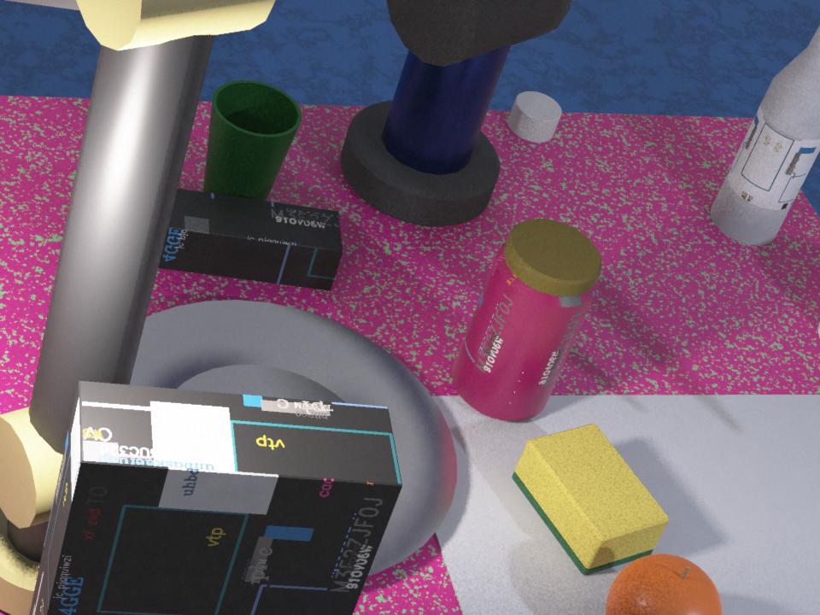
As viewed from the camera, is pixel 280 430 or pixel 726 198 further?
pixel 726 198

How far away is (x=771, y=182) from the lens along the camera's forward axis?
5.129 feet

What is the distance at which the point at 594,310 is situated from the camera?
4.875 feet

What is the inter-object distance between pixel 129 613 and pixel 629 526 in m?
0.381

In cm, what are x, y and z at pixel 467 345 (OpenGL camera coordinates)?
(4.1, -2.7, -134.4)

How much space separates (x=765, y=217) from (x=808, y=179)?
4.691ft

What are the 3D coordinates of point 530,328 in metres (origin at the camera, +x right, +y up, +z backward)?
(0.083, -0.014, -1.296)

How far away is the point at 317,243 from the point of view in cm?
139.2

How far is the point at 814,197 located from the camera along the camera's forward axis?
294.1 centimetres

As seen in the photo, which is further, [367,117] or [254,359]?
[367,117]

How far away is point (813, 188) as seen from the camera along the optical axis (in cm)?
296.0

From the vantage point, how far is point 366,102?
2.811 meters

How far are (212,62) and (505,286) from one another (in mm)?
1571

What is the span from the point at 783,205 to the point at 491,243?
0.259m

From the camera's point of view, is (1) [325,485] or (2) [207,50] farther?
(1) [325,485]

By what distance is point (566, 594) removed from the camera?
125.4 cm

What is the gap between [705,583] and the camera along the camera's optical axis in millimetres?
1201
